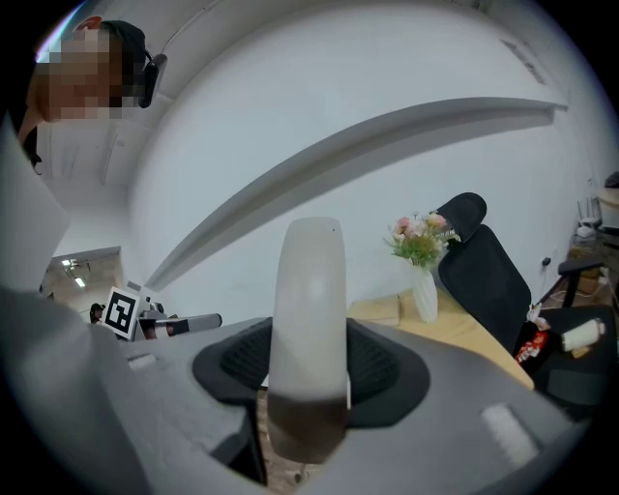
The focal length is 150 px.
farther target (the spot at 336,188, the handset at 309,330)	the spot at 336,188
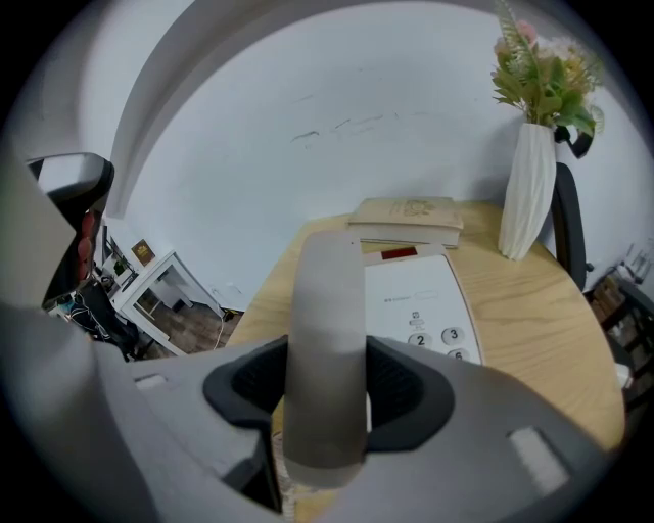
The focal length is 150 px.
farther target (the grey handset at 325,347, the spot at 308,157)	the spot at 308,157
